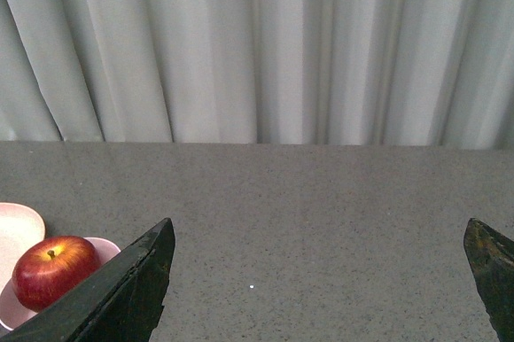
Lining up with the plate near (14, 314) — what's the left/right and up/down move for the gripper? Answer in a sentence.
Lining up the fingers on the plate near (14, 314) means moving them 288 mm to the left and 261 mm down.
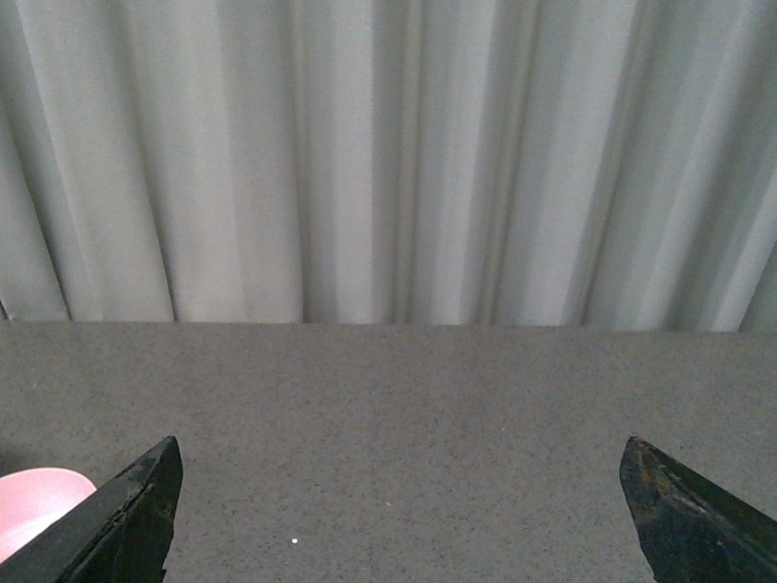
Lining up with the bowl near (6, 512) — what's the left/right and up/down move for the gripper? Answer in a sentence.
Lining up the fingers on the bowl near (6, 512) means moving them 276 mm to the left and 263 mm down.
